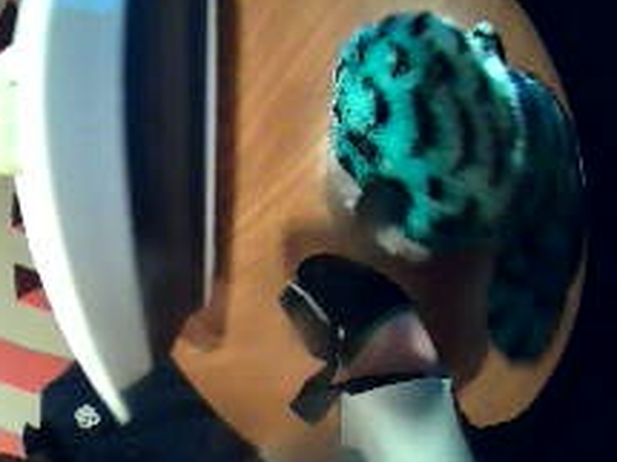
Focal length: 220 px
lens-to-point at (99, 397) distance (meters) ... 0.252
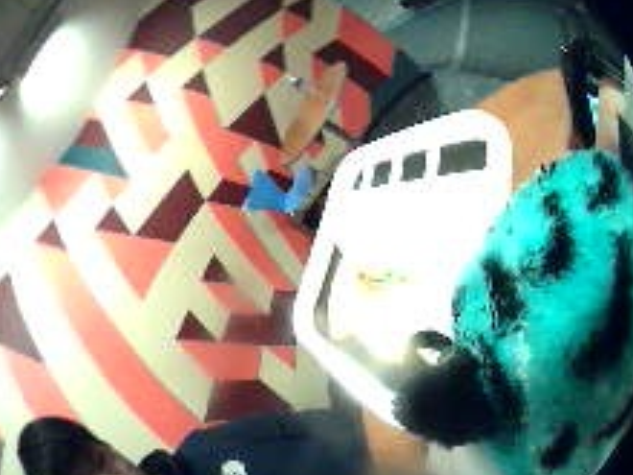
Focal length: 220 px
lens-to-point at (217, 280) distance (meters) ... 1.531
